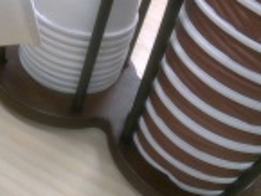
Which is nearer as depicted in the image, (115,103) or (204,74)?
(204,74)

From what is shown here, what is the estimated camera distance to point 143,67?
0.323 metres

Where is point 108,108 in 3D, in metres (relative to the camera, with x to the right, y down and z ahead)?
(-0.015, 0.007, 0.260)

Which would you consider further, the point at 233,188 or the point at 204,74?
the point at 233,188

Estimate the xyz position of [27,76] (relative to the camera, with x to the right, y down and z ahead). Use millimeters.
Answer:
(-69, -15, 259)

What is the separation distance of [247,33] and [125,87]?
0.127 metres

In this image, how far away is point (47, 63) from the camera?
0.245 metres

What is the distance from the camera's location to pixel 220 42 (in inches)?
6.81

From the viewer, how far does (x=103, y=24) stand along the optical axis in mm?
208

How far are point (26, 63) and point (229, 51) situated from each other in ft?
0.467

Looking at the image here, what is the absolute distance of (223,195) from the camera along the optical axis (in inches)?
8.89

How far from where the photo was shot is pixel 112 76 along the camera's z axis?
26.5 centimetres

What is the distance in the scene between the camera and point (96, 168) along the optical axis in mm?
238

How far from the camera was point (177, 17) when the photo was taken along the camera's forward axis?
183mm

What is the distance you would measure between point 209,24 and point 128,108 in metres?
0.105

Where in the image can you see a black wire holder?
(71, 108)

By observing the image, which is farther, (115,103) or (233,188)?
(115,103)
